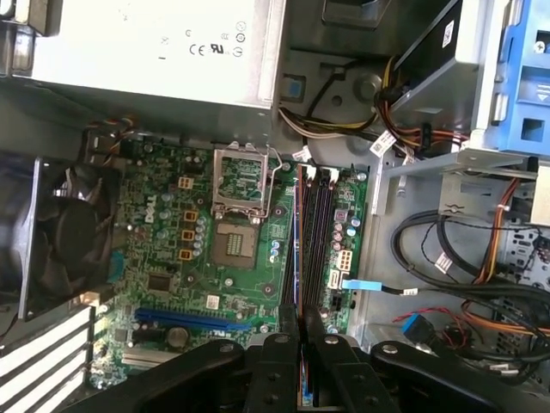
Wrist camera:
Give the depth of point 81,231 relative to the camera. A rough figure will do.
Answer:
Somewhere near 233 mm.
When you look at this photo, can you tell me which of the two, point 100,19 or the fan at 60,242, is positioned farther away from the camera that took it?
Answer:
Looks like the fan at 60,242.
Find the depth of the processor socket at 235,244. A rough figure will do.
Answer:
About 326 mm from the camera.
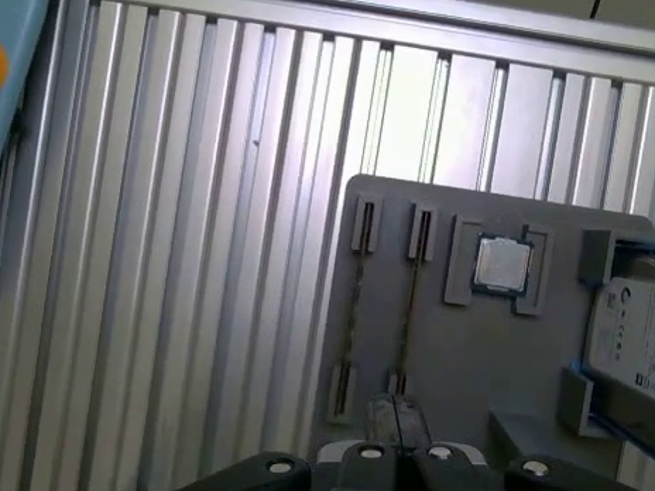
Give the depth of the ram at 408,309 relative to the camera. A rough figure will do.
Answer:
Somewhere near 365 mm.
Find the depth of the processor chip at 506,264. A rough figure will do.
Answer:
About 353 mm from the camera.
